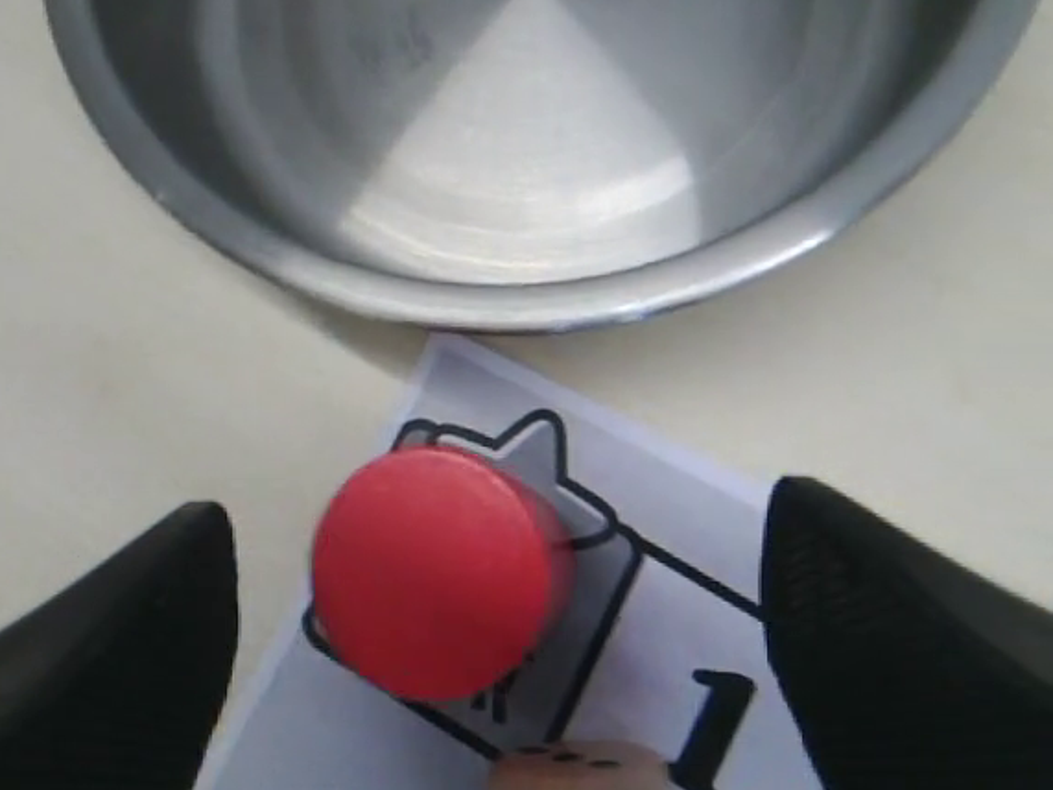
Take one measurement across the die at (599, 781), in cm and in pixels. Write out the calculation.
Physical span ≈ 2.9 cm
Opposite edges: (489, 781), (670, 781)
Apparent span = 670 − 489 = 181 px
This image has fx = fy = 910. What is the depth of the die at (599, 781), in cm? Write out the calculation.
Depth = focal length × physical span ÷ apparent span = 910 × 2.9 ÷ 181 = 14.6 cm
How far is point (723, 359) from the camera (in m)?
0.18
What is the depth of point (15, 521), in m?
0.20
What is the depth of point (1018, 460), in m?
0.16
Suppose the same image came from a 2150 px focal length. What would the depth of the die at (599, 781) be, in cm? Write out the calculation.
Depth = focal length × physical span ÷ apparent span = 2150 × 2.9 ÷ 181 = 34.4 cm
